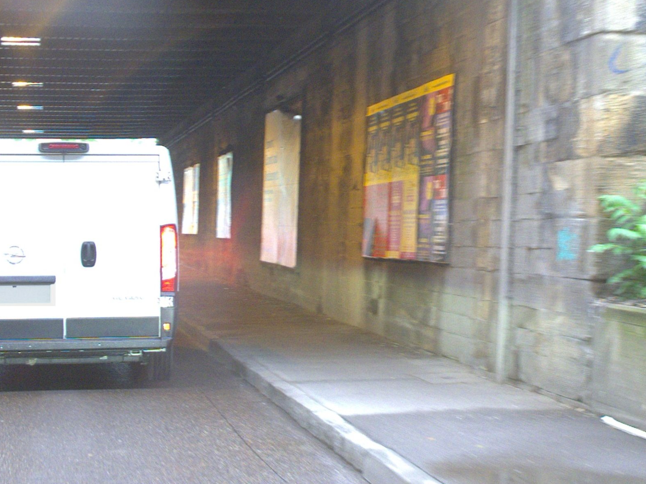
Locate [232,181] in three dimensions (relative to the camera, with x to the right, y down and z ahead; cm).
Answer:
(-202, -134, 3128)

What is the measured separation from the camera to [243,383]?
44.8 ft

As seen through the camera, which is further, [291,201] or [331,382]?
[291,201]

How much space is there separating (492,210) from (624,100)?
2801mm

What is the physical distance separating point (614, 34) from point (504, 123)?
245cm

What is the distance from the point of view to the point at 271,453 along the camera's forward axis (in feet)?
31.6

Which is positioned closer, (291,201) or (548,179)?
(548,179)

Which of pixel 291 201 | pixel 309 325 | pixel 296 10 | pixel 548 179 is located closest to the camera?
pixel 548 179

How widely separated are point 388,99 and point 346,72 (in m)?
2.52

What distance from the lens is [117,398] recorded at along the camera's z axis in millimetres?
12333

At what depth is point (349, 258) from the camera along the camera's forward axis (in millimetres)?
18398

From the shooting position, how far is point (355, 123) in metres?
18.4

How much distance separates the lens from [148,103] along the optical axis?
35495 mm

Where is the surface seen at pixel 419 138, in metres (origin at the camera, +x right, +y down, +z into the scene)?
(1.03, -1.09, 14.93)

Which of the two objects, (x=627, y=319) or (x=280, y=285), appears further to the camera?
(x=280, y=285)

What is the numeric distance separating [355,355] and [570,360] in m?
4.61

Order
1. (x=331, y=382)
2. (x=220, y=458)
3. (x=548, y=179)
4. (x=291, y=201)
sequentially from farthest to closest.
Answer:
(x=291, y=201) > (x=331, y=382) > (x=548, y=179) > (x=220, y=458)

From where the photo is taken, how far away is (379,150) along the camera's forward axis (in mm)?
16982

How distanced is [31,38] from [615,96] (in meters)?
15.2

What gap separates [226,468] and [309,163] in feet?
41.1

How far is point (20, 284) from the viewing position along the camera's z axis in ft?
38.9

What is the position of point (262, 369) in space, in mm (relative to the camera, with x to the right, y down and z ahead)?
(-586, 1230, 13587)

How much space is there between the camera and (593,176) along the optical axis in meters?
10.1
